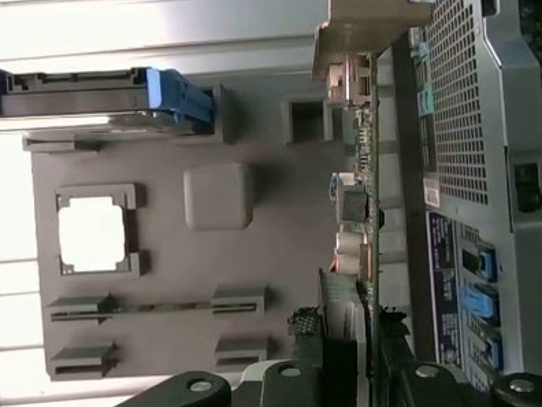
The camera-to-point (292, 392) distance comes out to 10.1 centimeters.
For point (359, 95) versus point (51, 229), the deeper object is point (51, 229).
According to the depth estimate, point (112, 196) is 37.7 centimeters from the camera.
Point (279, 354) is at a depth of 39.0 centimeters.
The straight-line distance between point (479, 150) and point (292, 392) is 17.9 centimeters.
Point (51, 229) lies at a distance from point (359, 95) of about 30.8 centimeters.
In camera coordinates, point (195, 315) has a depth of 39.2 centimeters.
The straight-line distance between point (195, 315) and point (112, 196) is 10.1 centimeters.
